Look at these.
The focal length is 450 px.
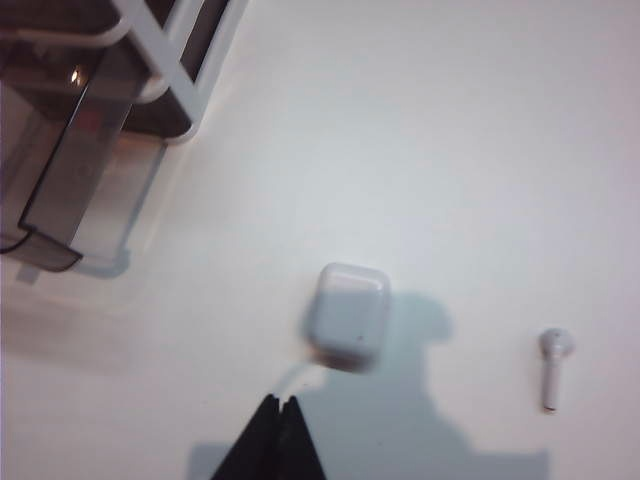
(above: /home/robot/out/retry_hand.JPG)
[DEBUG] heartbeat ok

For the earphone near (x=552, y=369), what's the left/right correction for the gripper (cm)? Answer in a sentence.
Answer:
Measured sideways from the fingers, the position of the earphone near (x=552, y=369) is 13.4cm to the right.
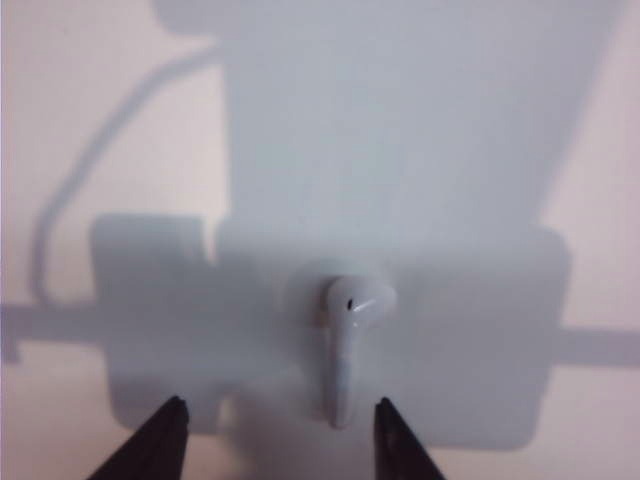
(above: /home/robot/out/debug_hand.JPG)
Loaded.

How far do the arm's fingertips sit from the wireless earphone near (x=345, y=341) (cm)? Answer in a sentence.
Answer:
The distance separating the wireless earphone near (x=345, y=341) from the fingertips is 3.3cm.
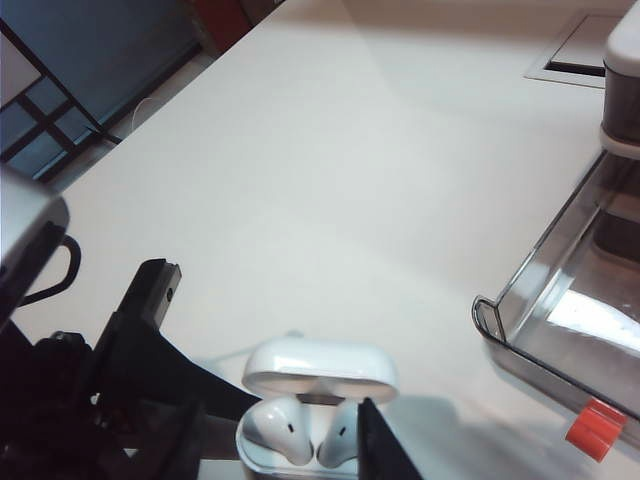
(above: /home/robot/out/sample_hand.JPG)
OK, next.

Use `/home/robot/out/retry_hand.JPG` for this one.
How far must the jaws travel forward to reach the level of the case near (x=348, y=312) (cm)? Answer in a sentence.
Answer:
The approach depth from the fingertips to the case near (x=348, y=312) is about 13.9cm.
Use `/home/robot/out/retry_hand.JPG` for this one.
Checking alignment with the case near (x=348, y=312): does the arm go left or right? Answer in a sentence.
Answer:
The side of the gripper that the case near (x=348, y=312) is on is the right.
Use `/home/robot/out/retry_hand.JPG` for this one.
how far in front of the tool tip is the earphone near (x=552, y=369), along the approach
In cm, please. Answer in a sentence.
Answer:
Only counting the approach direction, the earphone near (x=552, y=369) is forward of the fingertip plane by 12.1cm.
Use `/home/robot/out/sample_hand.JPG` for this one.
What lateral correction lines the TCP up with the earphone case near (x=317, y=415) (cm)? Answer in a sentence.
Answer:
The side offset from the fingertips to the earphone case near (x=317, y=415) works out to 0.6cm to the right.
